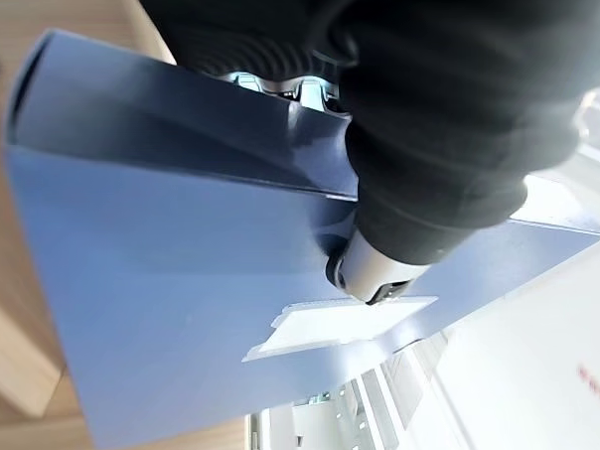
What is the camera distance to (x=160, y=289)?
0.326 feet

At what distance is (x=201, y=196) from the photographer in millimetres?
77

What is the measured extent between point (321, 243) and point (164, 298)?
54 mm

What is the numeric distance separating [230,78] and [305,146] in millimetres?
30

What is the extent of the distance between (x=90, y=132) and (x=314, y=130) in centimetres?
5.9

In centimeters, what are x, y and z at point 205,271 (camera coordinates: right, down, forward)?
(-2.9, 1.5, 9.8)

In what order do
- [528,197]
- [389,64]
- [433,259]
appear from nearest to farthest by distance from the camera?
[389,64], [433,259], [528,197]

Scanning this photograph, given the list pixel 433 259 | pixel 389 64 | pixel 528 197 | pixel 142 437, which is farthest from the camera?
pixel 142 437

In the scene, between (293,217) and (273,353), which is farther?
(273,353)

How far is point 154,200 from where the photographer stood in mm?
75

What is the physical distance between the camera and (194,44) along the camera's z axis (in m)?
0.077

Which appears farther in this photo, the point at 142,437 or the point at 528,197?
the point at 142,437

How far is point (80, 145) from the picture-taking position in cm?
6.7

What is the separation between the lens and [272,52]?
0.076 metres

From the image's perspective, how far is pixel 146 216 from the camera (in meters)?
0.078

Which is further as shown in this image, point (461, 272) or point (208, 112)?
point (461, 272)

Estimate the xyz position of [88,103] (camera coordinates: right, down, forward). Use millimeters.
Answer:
(-44, -25, 70)

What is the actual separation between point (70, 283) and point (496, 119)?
10.8 centimetres

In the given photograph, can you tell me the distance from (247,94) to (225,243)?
4.5 centimetres

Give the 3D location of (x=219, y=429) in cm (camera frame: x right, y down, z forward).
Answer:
(-13.7, 34.8, 52.2)

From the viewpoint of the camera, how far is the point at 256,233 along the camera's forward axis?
3.58 inches

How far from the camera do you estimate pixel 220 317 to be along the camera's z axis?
12.1cm

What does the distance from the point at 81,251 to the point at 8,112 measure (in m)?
0.034
